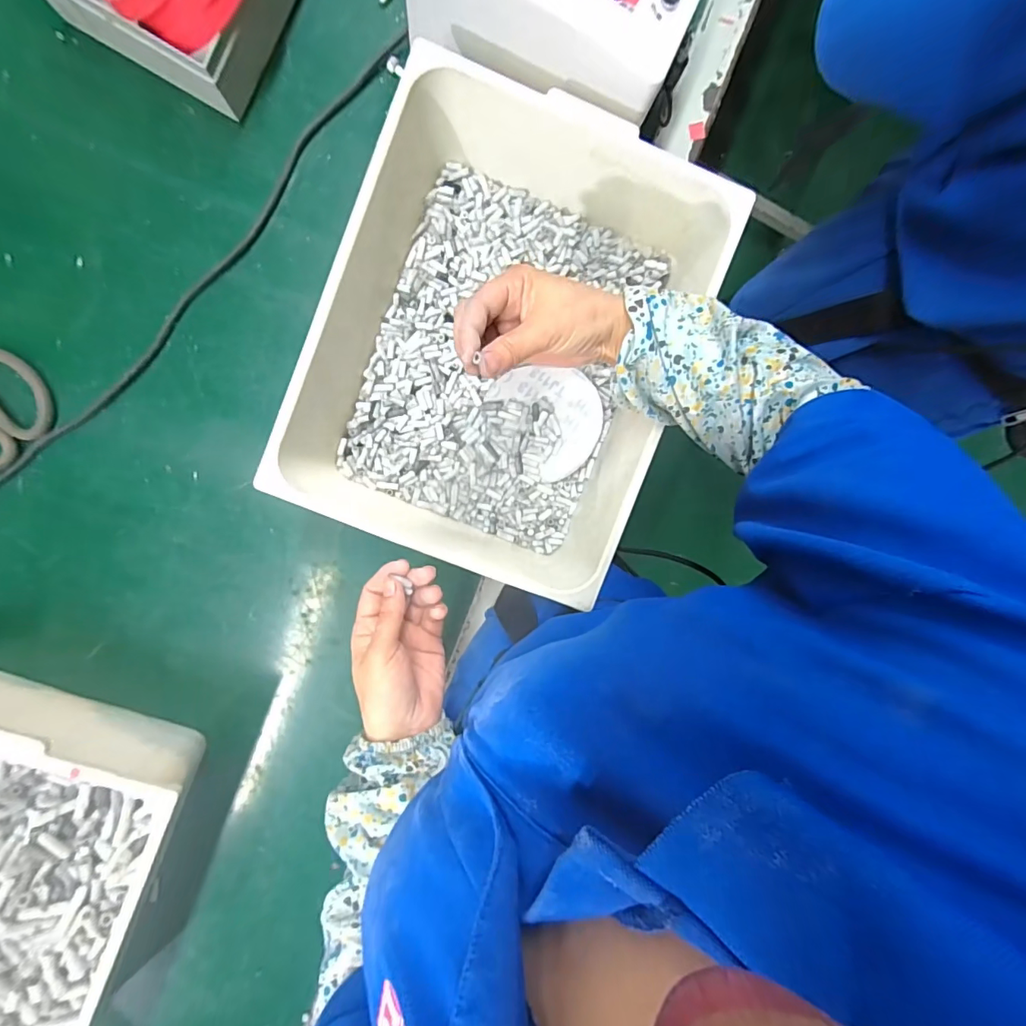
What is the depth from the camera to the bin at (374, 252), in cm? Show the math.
Edges: (589, 103), (420, 554)
Actual size parallel to the image plane ≈ 42.8 cm
Apparent size = sqrt((589 - 420)^2 + (554 - 103)^2) = 482 px
Focal length ≈ 490 px
Distance = focal length * actual size / apparent size = 490 * 42.8 / 482 = 43.5 cm
